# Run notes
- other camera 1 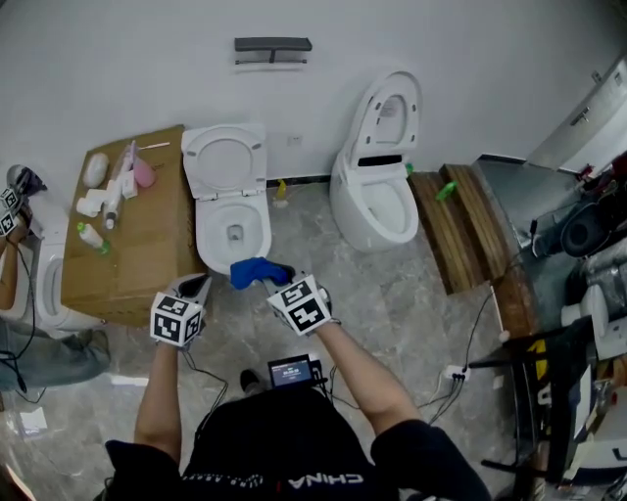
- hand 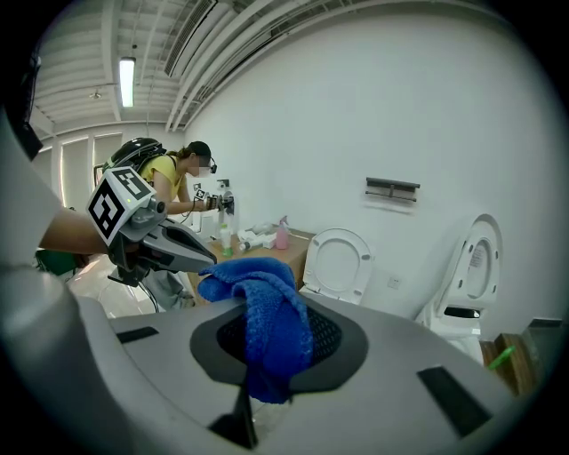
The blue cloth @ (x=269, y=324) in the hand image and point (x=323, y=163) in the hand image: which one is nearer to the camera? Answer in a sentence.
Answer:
The blue cloth @ (x=269, y=324) in the hand image is the nearer one.
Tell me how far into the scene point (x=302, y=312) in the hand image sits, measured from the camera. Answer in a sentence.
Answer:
It's roughly 7.7 cm from the lens.
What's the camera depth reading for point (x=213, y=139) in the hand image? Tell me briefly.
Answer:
Looks like 174.2 cm.
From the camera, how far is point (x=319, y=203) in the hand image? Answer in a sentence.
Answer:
The depth is 97.9 cm.
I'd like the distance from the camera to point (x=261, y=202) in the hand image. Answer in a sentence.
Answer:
The depth is 136.2 cm.
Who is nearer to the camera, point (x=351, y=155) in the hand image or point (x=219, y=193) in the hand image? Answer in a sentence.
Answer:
I'd say point (x=351, y=155) in the hand image.
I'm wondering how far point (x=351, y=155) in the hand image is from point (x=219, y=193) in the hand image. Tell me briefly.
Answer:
Roughly 184.4 cm in a straight line.
